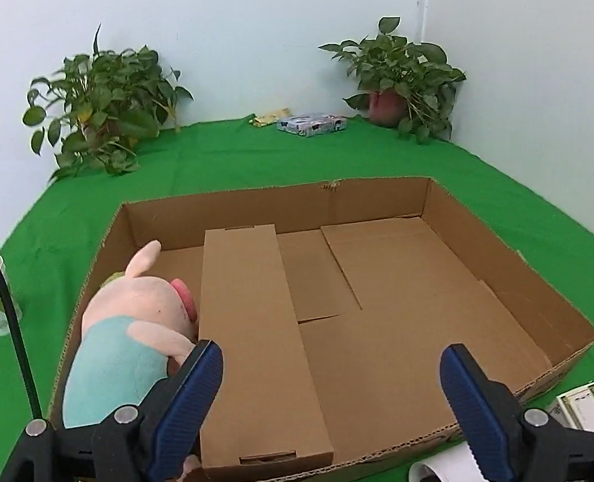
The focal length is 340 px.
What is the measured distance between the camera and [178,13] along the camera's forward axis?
98.9 cm

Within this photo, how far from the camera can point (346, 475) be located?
0.631 feet

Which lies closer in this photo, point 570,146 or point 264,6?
point 570,146

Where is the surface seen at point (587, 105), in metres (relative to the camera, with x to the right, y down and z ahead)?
(0.698, -0.347, 0.566)

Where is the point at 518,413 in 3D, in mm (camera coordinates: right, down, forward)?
(57, 45, 68)

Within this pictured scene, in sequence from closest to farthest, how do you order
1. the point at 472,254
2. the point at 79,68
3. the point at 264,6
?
the point at 472,254
the point at 79,68
the point at 264,6

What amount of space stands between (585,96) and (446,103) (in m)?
0.491

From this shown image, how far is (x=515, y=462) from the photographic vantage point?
55 mm

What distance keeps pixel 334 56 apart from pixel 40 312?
124.7 cm

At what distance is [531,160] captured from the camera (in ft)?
2.627

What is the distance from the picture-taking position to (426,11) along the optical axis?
1.119m

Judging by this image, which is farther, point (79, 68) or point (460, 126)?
point (460, 126)

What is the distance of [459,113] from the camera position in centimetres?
109.7

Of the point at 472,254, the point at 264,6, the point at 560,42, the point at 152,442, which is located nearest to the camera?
the point at 152,442

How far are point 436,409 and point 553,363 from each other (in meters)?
0.160

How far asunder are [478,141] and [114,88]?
117.6cm

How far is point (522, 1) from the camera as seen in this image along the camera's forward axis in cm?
66.1

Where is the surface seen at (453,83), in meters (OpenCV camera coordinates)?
(0.565, -0.592, 1.081)

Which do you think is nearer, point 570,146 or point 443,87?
point 570,146

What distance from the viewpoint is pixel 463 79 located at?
1.015m

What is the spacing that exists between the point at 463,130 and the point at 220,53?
929 millimetres

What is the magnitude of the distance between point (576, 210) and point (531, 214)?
0.214 meters

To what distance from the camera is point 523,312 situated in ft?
1.092
